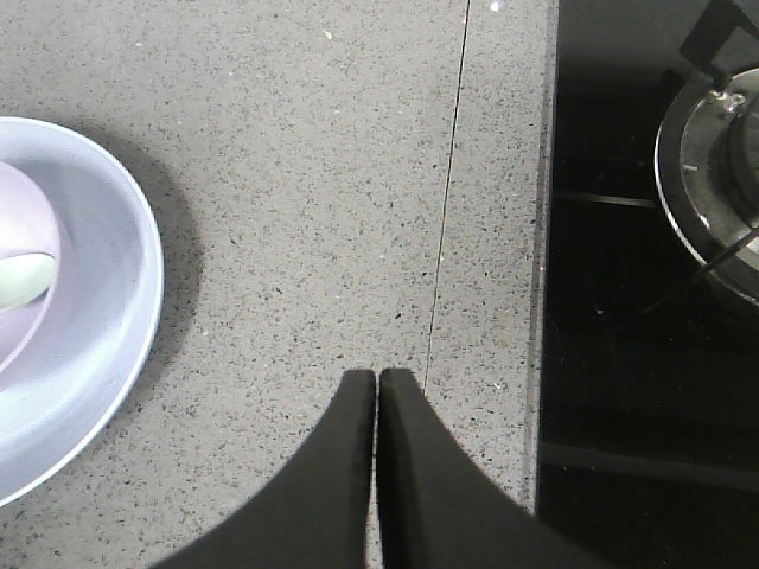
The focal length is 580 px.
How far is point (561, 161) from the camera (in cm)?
35.6
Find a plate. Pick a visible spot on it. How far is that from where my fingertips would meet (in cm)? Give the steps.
Where the fingertips would meet: pixel (380, 411), depth ≈ 12.0 cm
Plate: pixel (59, 397), depth ≈ 30.9 cm
Ahead = object depth - fingertip depth = 30.9 - 12.0 = 18.9 cm
Right of the fingertips ≈ -16.8 cm
Down from the fingertips ≈ 3.9 cm
Total distance = √(ahead² + right² + down²) = √(18.9² + (-16.8)² + 3.9²) = 25.6 cm
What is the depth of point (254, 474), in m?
0.299
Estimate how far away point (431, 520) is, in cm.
6.7
